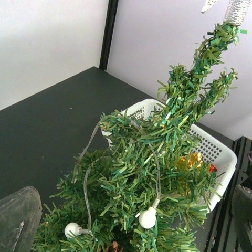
Is the distance from the camera to the tree seen at (151,158) greater than the distance to the spot at (170,64)? (Y/N)
N
Guess how far the star seen at (232,8) is from the lens. Use inches. Don't use digits.
five inches
Can you tell how far the spot at (229,14) is from the camera? Use inches. Don't use digits.
five inches
Q: distance between the star seen at (232,8) and the tree seen at (151,158)? Use inches. Don't use digits.
five inches
distance from camera to the spot at (40,166)? Use inches. Don't use digits.
twenty-two inches
